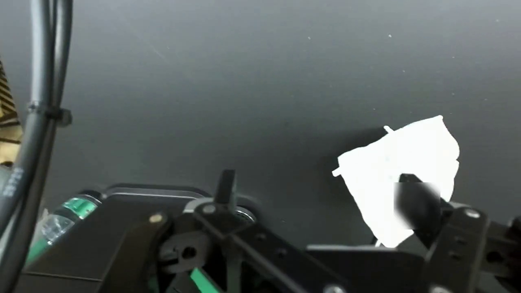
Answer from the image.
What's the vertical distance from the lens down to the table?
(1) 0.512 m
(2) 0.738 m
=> 1
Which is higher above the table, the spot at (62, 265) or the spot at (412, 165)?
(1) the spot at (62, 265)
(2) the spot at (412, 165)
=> 1
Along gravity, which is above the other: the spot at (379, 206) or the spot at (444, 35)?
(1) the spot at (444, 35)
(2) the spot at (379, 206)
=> 2
